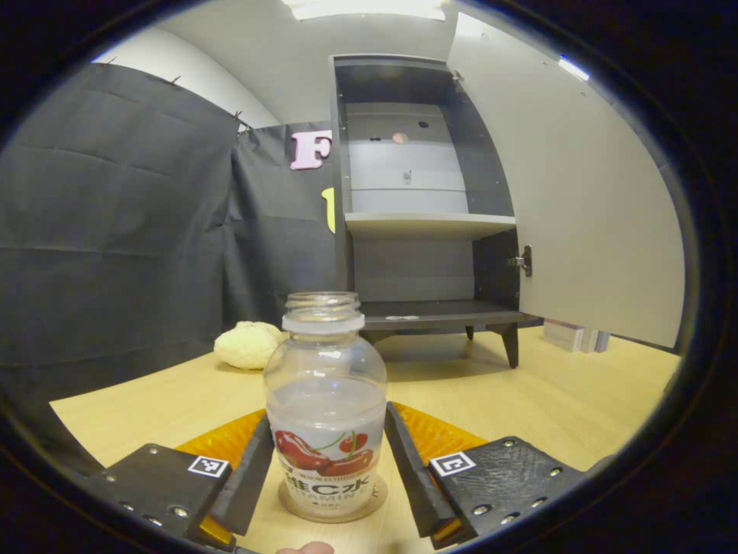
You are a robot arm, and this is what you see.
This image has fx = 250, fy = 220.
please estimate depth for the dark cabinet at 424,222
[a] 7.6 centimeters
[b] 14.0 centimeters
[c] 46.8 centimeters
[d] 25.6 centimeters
[c]
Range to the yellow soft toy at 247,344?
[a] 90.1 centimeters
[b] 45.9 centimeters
[b]
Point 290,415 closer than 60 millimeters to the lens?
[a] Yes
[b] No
[b]
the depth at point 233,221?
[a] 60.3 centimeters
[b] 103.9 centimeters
[b]
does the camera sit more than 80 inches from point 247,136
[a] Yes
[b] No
[b]
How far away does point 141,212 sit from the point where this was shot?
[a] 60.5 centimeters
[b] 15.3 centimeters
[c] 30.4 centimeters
[a]
